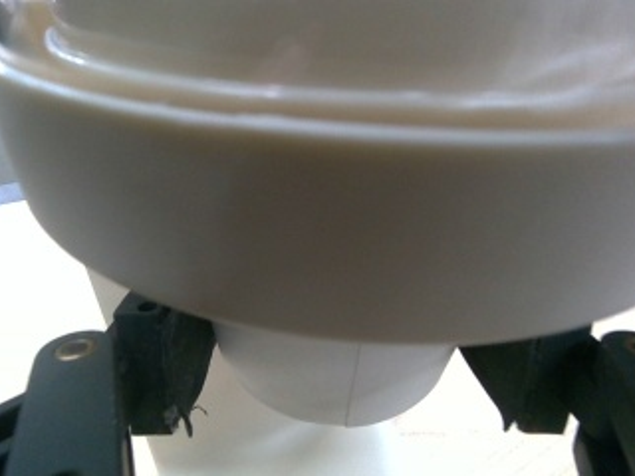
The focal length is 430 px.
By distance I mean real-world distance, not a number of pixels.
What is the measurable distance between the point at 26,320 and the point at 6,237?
0.474 ft

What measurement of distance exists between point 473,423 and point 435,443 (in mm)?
25

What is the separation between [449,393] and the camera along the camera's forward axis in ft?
0.784

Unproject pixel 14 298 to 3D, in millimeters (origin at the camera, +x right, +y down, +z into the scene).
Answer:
(-223, 45, 302)

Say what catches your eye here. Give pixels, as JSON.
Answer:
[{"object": "bottom paper cup", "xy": [328, 375]}]

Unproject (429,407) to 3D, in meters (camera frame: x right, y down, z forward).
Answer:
(0.059, 0.090, 0.231)

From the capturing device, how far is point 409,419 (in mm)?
224

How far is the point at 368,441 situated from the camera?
20.9 centimetres

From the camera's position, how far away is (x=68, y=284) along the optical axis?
317 mm

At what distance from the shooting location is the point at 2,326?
278 mm

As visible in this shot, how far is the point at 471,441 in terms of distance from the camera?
21.4 cm

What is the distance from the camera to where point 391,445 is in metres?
0.210

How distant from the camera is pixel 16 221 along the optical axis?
41.1 centimetres
